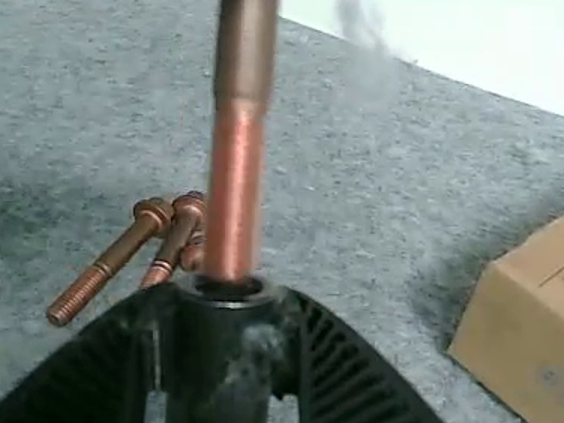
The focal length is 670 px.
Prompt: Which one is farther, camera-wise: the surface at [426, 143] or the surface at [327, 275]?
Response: It would be the surface at [426, 143].

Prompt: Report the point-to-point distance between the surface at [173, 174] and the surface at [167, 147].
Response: Roughly 2.6 centimeters in a straight line.

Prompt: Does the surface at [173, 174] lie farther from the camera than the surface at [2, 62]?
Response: No.

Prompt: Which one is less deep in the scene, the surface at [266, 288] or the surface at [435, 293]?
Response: I'd say the surface at [266, 288].

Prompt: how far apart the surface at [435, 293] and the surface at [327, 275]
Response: Estimated: 4.9 centimeters.

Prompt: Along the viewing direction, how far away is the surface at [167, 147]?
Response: Looks like 37.0 centimeters.

